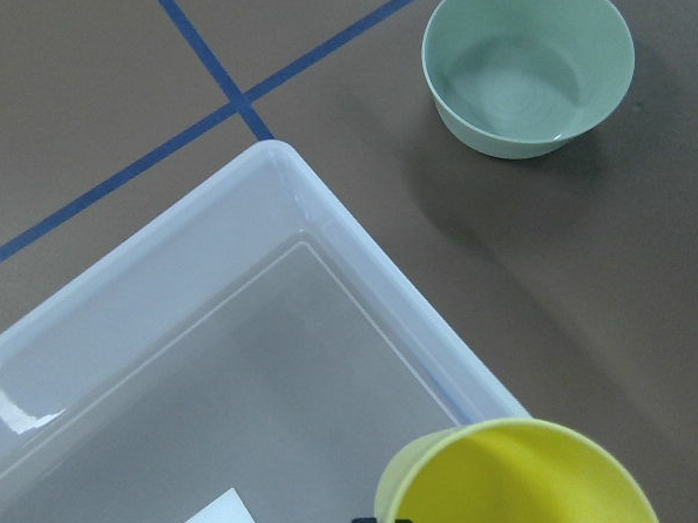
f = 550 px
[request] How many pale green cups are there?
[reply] There is one pale green cup.
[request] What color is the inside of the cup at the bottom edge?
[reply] Bright yellow
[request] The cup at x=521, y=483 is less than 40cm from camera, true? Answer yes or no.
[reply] Yes
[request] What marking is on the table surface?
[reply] It has blue lines that cross each other.
